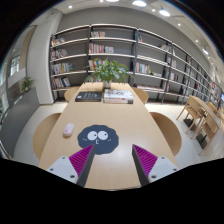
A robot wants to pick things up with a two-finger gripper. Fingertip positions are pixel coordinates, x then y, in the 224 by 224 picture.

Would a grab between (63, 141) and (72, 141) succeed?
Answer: No

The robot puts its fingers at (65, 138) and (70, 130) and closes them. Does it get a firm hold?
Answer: No

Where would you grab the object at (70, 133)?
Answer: [[62, 133], [75, 130]]

